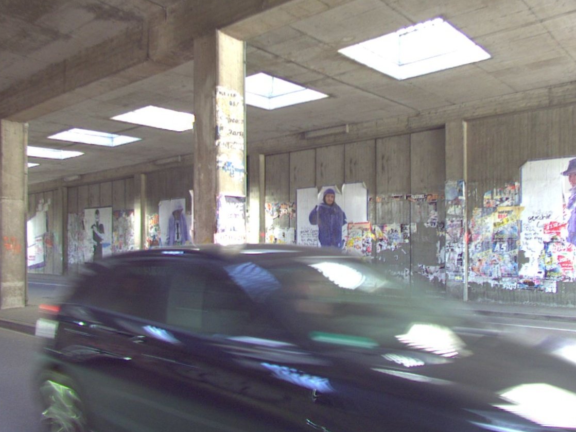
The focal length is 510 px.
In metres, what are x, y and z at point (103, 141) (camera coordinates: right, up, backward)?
(-6.40, 2.51, -18.02)

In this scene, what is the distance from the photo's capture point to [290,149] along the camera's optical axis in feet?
54.7

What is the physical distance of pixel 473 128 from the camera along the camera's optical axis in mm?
12993

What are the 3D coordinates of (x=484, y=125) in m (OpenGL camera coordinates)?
(4.87, 2.17, -12.83)

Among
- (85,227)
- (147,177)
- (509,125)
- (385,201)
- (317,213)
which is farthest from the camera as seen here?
(85,227)

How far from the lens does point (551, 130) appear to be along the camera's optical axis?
1181cm

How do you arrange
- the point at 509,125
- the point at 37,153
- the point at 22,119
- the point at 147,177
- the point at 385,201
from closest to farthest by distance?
the point at 22,119, the point at 509,125, the point at 385,201, the point at 37,153, the point at 147,177

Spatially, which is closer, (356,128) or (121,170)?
(356,128)

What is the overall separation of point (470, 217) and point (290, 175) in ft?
20.3

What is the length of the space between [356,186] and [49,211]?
20.0 metres

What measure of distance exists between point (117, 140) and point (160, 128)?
3433 mm

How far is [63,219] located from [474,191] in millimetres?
21413

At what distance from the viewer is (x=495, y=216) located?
12546mm

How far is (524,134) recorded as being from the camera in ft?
40.0

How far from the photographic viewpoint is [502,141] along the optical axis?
1251cm

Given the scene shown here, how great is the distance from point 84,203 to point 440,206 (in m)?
18.8

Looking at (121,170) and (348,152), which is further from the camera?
(121,170)

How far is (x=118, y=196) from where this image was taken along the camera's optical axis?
23774 mm

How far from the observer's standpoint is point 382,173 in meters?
14.7

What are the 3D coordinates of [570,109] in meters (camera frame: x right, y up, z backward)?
(6.36, 2.31, -11.63)

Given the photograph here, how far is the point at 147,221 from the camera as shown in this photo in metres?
22.1

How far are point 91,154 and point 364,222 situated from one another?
10.8 meters

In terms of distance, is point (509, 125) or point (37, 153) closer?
point (509, 125)
